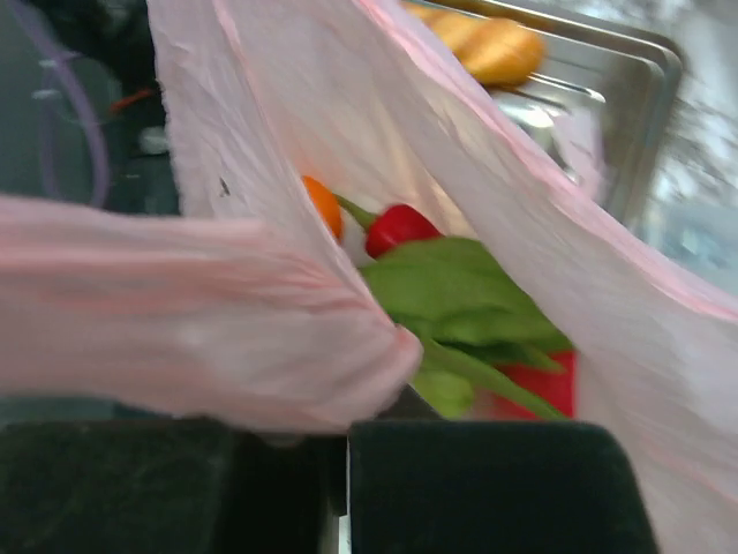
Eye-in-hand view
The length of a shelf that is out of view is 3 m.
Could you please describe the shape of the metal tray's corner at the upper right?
The tray's corner is rounded.
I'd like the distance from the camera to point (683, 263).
37.0 centimetres
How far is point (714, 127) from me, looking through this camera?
39.4 centimetres
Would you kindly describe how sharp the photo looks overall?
Somewhat blurry
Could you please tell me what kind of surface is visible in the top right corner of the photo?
A marbled, grey-and-white surface
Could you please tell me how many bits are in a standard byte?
Eight bits
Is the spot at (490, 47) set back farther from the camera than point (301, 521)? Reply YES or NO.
YES
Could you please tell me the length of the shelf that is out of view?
The shelf is 3 m long.
